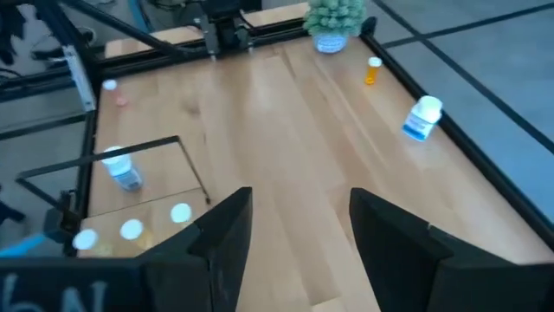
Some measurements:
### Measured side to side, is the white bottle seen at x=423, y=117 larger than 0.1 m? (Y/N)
N

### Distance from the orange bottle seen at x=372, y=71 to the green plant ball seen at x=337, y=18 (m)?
0.154

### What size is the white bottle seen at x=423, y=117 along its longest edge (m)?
0.090

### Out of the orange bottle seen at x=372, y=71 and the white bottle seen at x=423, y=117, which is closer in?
white bottle

